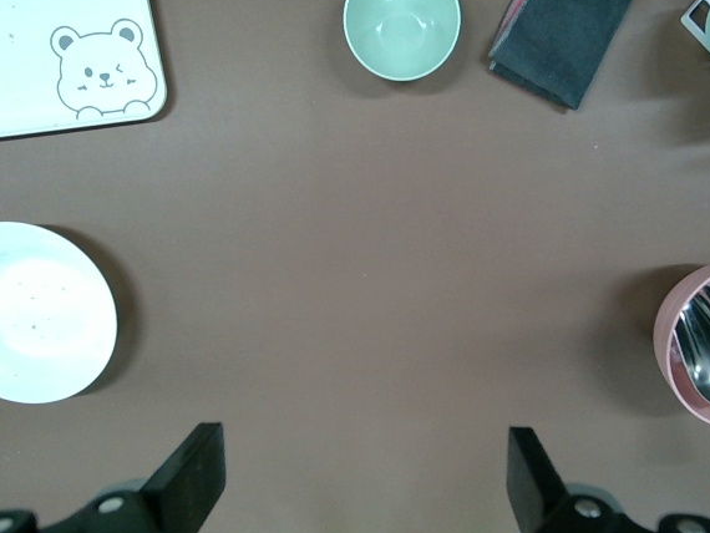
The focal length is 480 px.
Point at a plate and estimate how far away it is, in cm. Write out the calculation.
Pixel: (45, 310)
Edge pixels: (59, 234), (59, 400)
Apparent span = 400 - 234 = 166 px
True span ≈ 20.8 cm
Depth = focal length · true span / apparent span = 480 · 20.8 / 166 = 60.1 cm
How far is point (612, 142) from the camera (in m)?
0.568
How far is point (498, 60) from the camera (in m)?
0.532
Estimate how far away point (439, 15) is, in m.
0.525
